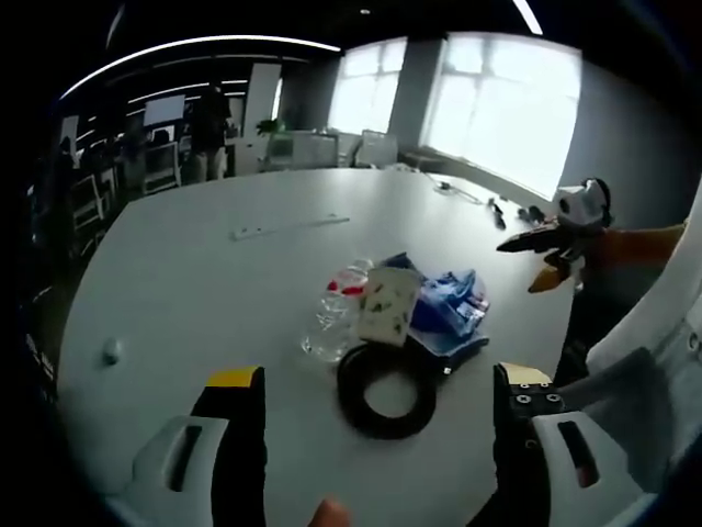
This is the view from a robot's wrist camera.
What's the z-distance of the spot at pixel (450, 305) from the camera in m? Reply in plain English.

By my estimate, the spot at pixel (450, 305) is 0.317 meters from the camera.

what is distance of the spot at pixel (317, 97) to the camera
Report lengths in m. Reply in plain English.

From where the picture was taken, the spot at pixel (317, 97) is about 3.785 meters away.

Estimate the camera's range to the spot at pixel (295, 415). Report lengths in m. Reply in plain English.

The spot at pixel (295, 415) has a depth from the camera of 0.186 meters.

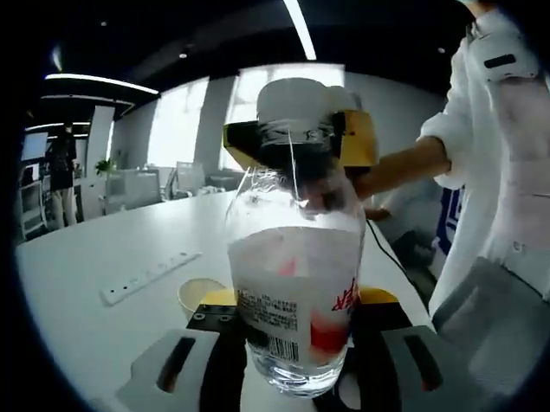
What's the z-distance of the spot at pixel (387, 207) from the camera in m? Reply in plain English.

By my estimate, the spot at pixel (387, 207) is 1.101 meters from the camera.

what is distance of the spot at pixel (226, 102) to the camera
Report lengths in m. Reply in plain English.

From where the picture was taken, the spot at pixel (226, 102) is about 2.592 meters away.

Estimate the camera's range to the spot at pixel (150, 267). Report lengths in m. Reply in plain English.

The spot at pixel (150, 267) has a depth from the camera of 0.341 meters.

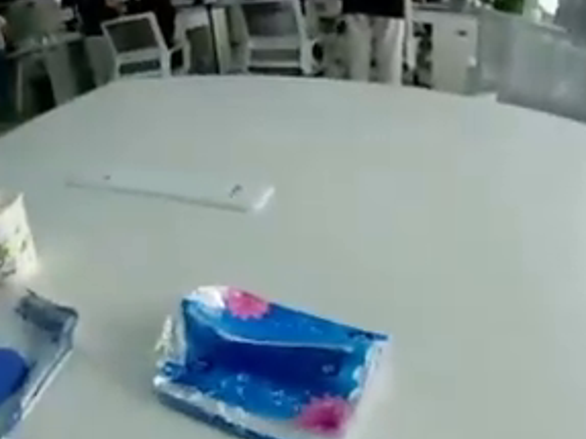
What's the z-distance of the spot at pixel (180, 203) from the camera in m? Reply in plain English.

By my estimate, the spot at pixel (180, 203) is 0.481 meters from the camera.

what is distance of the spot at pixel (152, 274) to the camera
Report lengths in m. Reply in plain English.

From where the picture was taken, the spot at pixel (152, 274) is about 0.371 meters away.

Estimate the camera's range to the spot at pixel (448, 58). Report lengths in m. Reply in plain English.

The spot at pixel (448, 58) has a depth from the camera of 2.595 meters.

